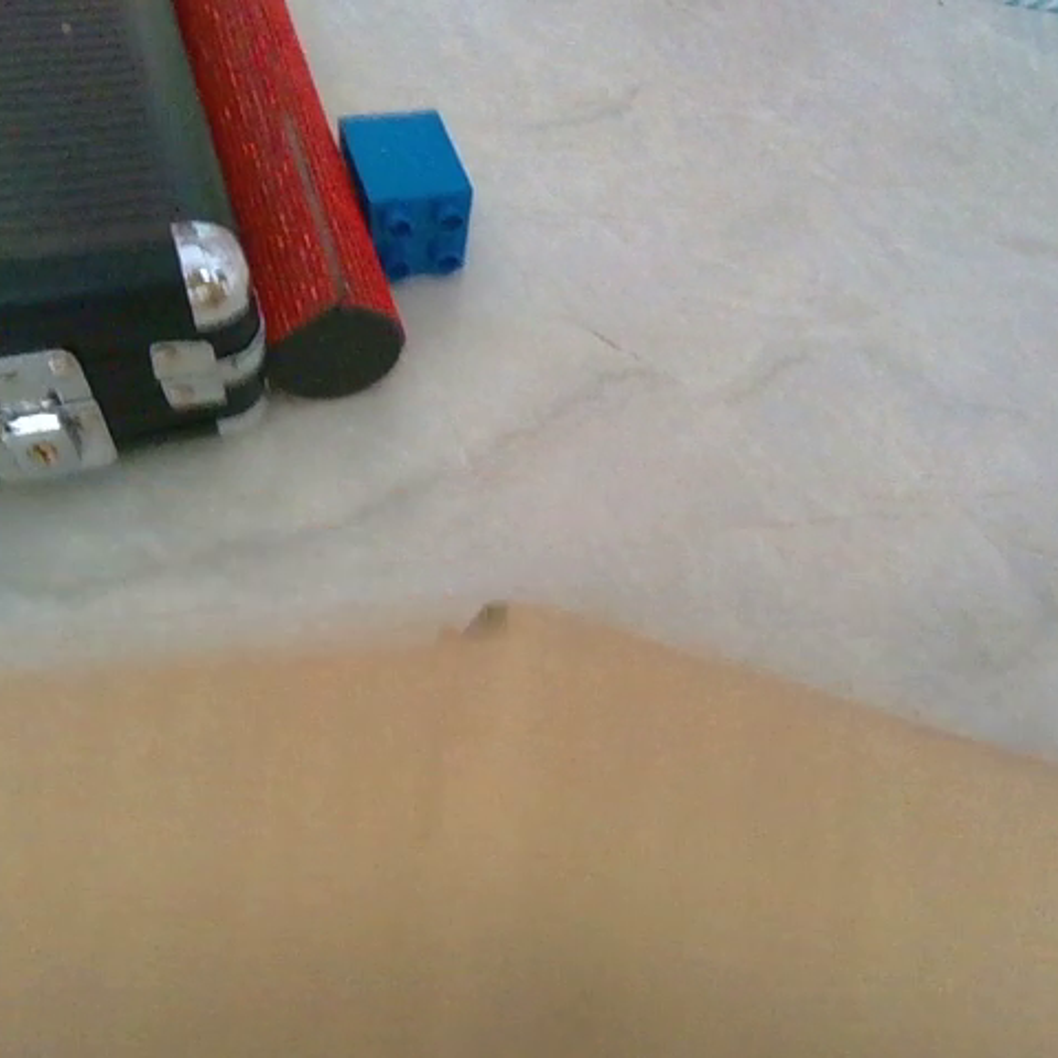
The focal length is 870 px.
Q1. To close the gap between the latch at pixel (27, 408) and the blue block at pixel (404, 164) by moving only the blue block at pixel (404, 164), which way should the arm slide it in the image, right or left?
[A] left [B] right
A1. A

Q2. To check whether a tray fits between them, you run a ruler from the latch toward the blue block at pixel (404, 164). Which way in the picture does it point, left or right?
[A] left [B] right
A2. B

